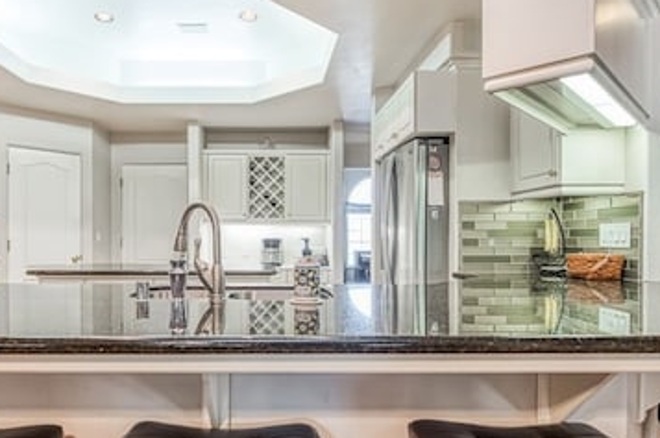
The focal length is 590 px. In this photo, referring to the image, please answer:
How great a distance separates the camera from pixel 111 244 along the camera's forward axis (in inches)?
256

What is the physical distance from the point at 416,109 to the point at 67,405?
2700 mm

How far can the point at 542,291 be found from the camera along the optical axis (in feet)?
7.37

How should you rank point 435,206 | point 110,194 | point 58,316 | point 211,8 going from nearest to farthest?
point 58,316, point 435,206, point 211,8, point 110,194

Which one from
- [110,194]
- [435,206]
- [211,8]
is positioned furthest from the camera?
[110,194]

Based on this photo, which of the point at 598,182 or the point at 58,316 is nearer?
the point at 58,316

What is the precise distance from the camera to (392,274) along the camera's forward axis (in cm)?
407

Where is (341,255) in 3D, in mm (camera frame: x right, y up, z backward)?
(95, -415, -6538)

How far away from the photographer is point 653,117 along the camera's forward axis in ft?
9.50

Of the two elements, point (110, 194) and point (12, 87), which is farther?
point (110, 194)

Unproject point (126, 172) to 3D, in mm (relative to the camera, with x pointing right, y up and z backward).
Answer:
(-2357, 535, -6602)

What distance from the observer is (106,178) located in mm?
6463

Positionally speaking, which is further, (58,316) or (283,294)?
(283,294)

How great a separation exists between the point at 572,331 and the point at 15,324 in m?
1.19

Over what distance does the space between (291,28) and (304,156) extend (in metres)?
1.94

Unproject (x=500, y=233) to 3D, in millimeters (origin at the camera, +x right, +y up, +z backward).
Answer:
(987, -100, -3707)

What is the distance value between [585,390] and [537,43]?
1034mm

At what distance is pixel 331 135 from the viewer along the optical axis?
647 centimetres

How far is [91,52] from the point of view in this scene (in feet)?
16.8

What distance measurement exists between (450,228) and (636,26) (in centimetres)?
150

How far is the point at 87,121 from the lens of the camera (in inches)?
237

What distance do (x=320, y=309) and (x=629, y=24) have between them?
156cm

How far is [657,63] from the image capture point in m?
2.89
